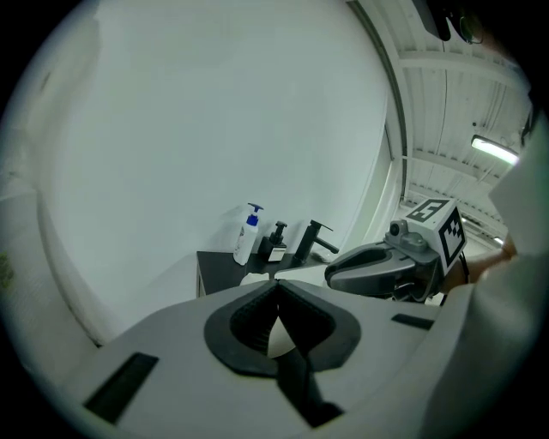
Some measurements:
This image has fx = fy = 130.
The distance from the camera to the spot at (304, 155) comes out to 43.0 centimeters.
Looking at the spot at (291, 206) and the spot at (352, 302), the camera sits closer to the spot at (352, 302).
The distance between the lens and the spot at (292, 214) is 49.7 centimeters.
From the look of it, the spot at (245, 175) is 34.1 centimeters from the camera.
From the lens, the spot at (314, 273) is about 50.4 centimeters away.
